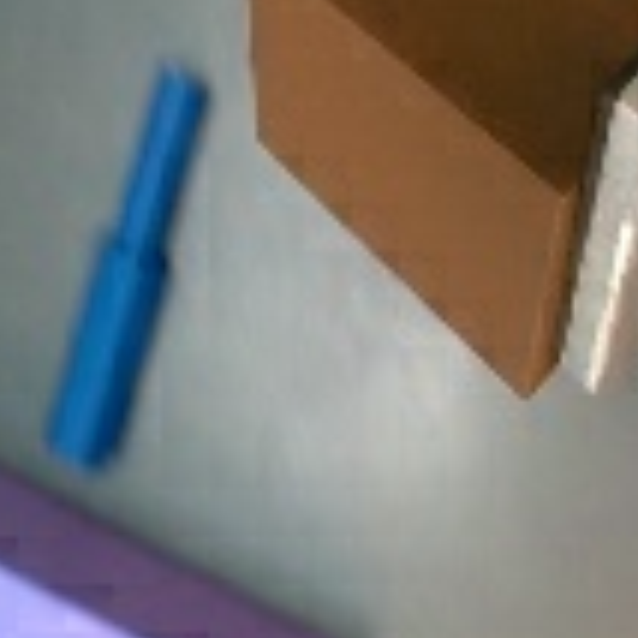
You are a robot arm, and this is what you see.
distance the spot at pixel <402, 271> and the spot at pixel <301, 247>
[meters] ~0.155 meters.
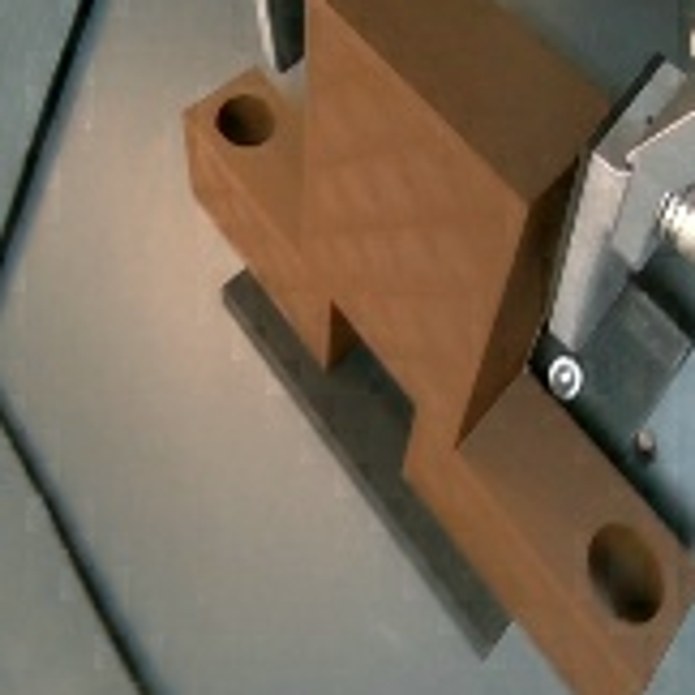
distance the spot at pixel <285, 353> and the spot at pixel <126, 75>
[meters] ~0.147 meters.
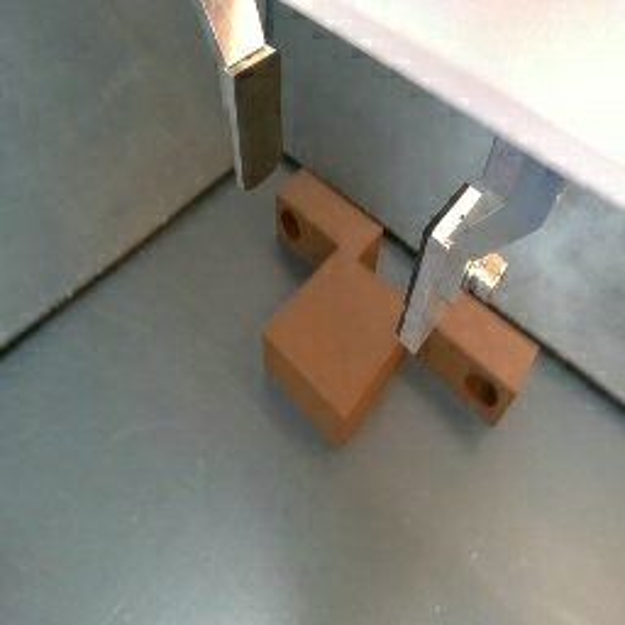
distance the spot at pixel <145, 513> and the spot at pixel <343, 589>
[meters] ~0.103 meters.
